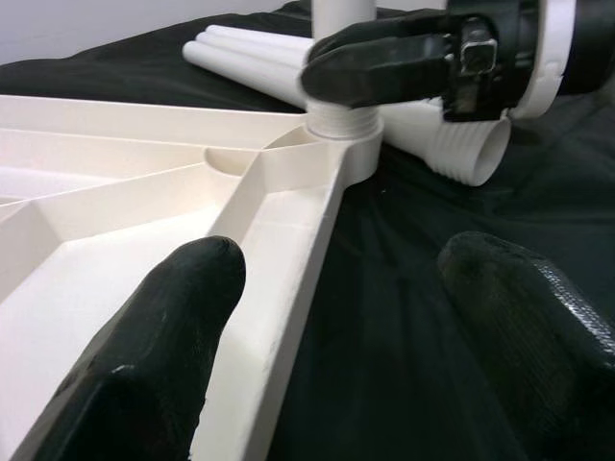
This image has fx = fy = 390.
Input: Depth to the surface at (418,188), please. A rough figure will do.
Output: In this image, the depth of the surface at (418,188) is roughly 11 inches.
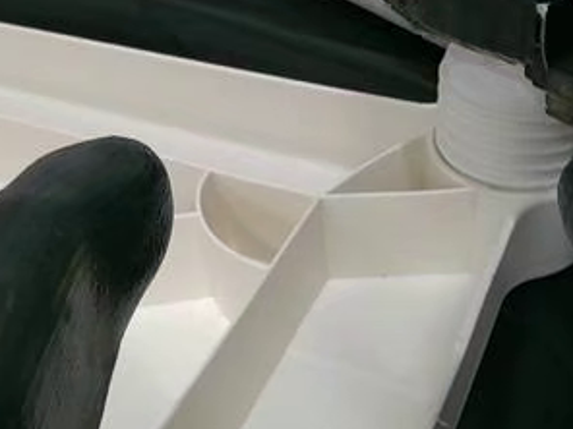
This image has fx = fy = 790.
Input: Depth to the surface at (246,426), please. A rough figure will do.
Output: In this image, the depth of the surface at (246,426) is roughly 8 inches.
